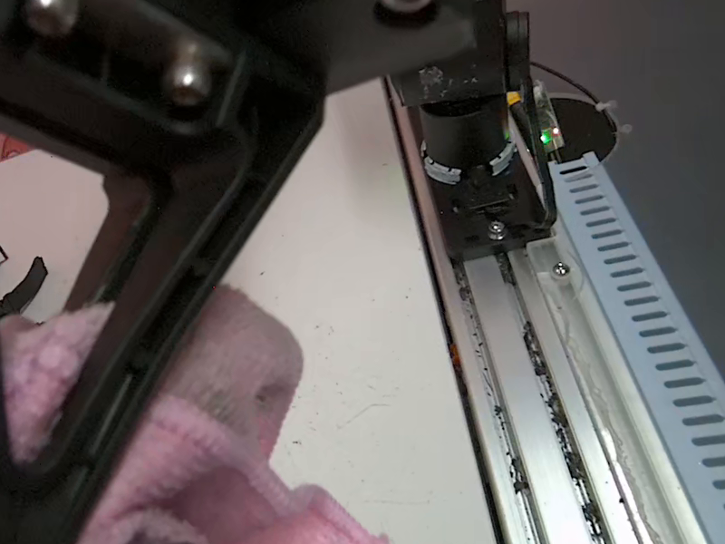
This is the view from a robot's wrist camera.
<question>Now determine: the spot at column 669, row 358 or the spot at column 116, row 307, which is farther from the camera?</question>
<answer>I think the spot at column 669, row 358.</answer>
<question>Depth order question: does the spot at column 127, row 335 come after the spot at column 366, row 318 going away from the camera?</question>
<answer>No</answer>
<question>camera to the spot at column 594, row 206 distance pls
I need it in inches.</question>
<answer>I'd say 19.2 inches.</answer>
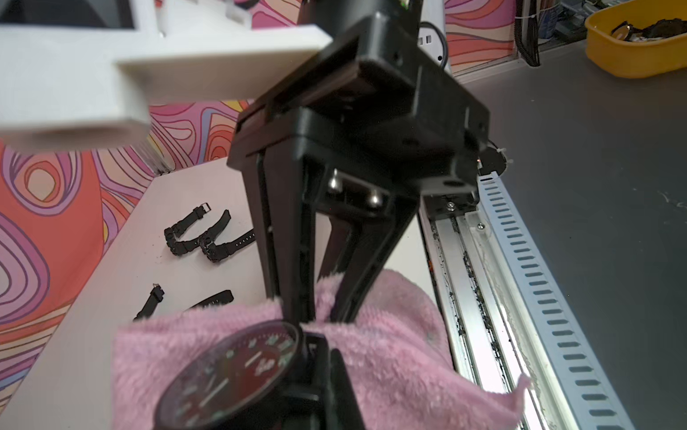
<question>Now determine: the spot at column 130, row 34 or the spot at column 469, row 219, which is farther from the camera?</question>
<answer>I think the spot at column 469, row 219.</answer>
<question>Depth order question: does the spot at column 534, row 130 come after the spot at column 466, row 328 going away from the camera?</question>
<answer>Yes</answer>
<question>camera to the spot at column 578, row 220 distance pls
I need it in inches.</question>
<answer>I'd say 16.0 inches.</answer>
